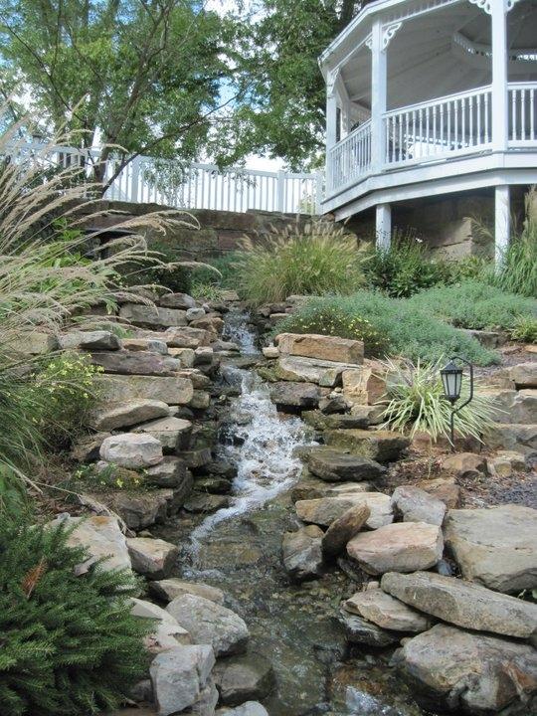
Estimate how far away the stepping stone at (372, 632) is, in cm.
266.6
